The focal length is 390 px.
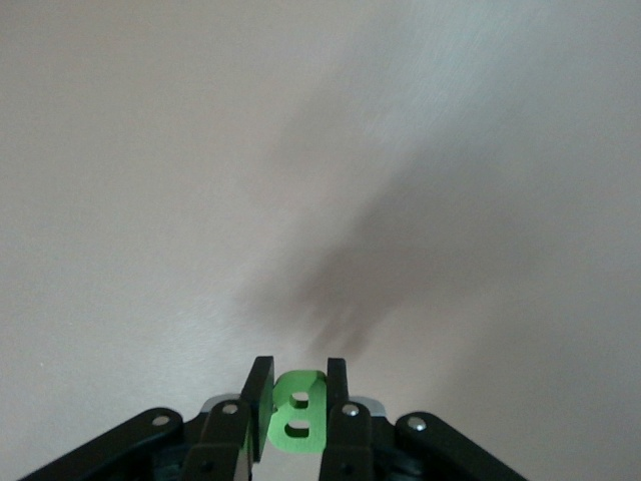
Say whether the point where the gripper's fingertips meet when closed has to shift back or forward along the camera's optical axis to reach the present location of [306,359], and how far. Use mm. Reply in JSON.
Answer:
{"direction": "forward", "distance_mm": 38}

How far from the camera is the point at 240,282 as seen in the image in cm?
20.2

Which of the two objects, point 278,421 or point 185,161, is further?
point 185,161

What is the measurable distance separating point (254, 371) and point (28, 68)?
0.196 meters

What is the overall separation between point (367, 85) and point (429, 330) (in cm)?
13.1

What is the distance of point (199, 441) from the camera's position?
0.104 m

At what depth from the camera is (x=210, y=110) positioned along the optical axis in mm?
200

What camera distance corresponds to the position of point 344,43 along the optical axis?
199mm

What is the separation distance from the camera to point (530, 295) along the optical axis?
0.659 ft

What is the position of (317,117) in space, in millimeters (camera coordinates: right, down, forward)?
(-3, -66, 200)

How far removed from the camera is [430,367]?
20.2 cm

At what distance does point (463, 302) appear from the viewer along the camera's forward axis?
20.1 cm

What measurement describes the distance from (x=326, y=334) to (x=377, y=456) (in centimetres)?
9.7

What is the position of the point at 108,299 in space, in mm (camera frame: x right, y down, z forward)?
(-113, 29, 202)

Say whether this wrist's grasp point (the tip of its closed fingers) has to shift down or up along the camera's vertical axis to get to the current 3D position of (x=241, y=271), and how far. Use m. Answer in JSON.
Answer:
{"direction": "up", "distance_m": 0.049}

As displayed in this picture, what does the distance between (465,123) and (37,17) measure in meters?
0.228

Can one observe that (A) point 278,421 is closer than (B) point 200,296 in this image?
Yes

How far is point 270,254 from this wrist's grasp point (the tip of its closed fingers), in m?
0.071

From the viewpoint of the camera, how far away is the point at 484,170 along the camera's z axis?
200 mm

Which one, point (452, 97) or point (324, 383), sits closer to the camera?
point (324, 383)

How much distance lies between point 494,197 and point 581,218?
4.7 cm

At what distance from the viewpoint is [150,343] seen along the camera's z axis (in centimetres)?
20.3

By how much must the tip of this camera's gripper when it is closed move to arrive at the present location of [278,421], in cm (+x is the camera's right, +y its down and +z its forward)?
(-0.7, 0.8, -1.1)

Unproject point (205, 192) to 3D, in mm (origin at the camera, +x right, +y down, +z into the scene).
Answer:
(-61, -27, 201)
